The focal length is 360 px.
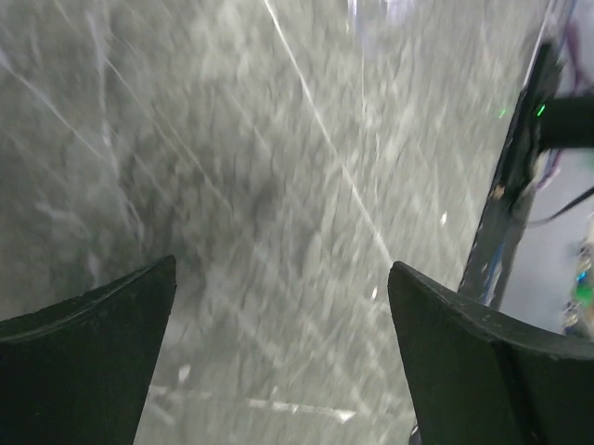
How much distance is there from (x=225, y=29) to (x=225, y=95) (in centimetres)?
2.8

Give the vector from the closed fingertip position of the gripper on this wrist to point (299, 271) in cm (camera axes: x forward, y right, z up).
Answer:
(5.6, 0.8, -0.8)

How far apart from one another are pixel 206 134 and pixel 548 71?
0.45 metres

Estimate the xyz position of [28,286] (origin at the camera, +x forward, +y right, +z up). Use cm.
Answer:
(12.1, -9.0, -2.1)

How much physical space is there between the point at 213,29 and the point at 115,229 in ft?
0.30

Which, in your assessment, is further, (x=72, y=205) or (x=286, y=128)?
(x=286, y=128)

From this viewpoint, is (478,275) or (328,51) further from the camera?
(478,275)

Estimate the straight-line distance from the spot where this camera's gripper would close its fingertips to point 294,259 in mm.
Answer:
53

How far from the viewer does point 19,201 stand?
11.6 cm

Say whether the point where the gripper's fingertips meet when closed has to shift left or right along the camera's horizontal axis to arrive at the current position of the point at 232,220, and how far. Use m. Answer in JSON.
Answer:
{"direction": "left", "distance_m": 0.024}

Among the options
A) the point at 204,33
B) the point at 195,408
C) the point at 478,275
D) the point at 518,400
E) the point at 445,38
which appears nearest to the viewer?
the point at 518,400

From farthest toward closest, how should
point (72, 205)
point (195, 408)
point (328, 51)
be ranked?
point (328, 51) > point (195, 408) > point (72, 205)

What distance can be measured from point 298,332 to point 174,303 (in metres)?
0.08

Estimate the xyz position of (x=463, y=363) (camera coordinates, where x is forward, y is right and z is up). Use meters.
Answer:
(0.081, 0.038, -0.031)

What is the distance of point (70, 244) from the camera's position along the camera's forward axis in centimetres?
12.7

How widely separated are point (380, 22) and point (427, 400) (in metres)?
0.21

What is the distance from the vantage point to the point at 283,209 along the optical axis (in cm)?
19.1

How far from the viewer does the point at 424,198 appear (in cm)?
28.7

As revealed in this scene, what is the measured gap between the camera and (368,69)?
0.730 ft

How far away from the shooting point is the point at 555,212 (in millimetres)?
553

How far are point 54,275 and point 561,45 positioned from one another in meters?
0.61

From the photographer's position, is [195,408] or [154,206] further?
[195,408]

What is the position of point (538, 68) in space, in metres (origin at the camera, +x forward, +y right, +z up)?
(0.410, 0.278, 0.179)

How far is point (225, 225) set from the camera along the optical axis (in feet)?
0.56

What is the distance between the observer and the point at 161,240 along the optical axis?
150 millimetres

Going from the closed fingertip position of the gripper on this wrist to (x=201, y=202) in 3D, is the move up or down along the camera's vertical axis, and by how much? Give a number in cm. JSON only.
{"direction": "up", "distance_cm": 2.7}

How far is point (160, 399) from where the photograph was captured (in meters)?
0.16
